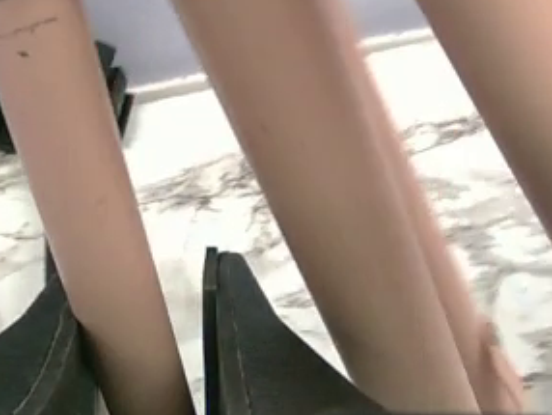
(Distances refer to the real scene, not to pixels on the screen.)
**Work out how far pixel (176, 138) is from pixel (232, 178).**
It comes to 2.0 in.

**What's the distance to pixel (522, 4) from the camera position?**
I'd say 3.3 in.

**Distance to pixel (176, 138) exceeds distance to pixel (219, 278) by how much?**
About 13.5 in further away.

